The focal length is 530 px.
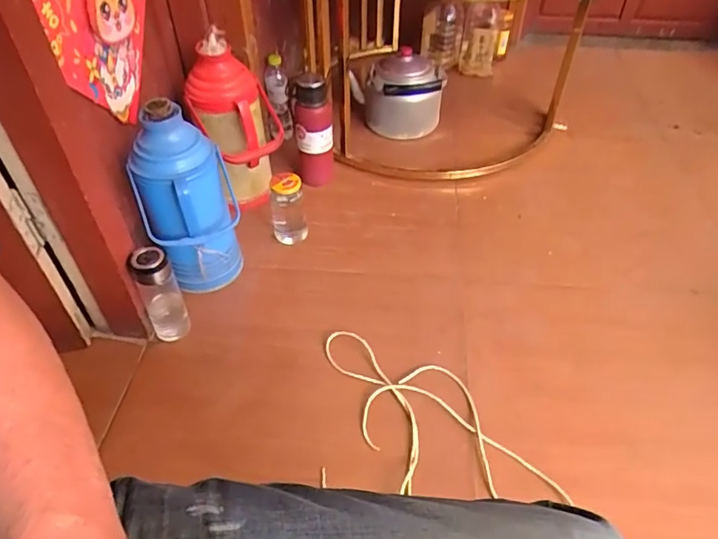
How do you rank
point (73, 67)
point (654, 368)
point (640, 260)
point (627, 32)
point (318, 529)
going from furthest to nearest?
point (627, 32) → point (640, 260) → point (654, 368) → point (73, 67) → point (318, 529)

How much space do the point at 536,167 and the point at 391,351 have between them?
691 millimetres

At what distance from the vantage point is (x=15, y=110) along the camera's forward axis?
2.172ft

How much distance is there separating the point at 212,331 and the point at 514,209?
72.5 centimetres

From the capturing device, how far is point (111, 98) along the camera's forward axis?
36.06 inches

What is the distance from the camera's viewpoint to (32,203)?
77.9 centimetres

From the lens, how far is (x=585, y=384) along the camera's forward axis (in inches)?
35.97

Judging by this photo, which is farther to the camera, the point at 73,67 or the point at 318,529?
the point at 73,67

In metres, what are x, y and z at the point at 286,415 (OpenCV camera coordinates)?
(-0.119, 0.241, 0.871)

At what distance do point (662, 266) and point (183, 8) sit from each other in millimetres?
1122

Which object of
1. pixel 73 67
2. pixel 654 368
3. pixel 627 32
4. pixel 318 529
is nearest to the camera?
pixel 318 529

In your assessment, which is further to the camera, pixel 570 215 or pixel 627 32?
pixel 627 32

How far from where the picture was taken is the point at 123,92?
94.8cm

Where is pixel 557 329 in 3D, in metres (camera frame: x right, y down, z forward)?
(0.373, 0.114, 0.997)

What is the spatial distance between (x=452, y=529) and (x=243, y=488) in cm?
15.1

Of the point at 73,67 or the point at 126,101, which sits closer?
the point at 73,67

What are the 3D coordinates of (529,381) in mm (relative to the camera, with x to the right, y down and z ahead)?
(294, 193, 911)

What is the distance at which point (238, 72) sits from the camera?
1.056 meters

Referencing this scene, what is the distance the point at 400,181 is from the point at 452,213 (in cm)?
16.0

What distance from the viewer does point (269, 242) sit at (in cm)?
117.1

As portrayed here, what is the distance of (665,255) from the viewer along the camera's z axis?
113.8 cm

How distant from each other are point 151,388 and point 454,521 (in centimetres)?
70.5

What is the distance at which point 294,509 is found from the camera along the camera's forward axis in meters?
0.353
